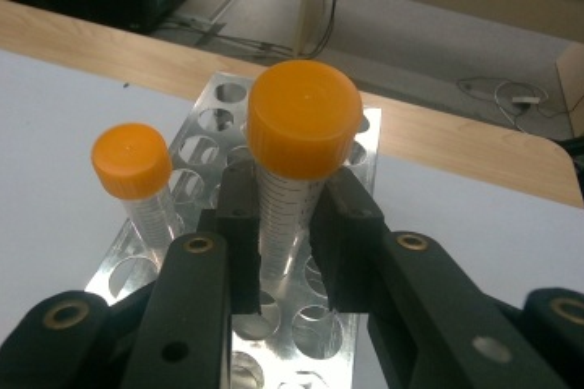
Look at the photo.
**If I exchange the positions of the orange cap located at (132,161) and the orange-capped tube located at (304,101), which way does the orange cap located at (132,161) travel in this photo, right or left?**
Right

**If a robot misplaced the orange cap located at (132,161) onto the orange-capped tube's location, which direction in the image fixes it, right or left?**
Left

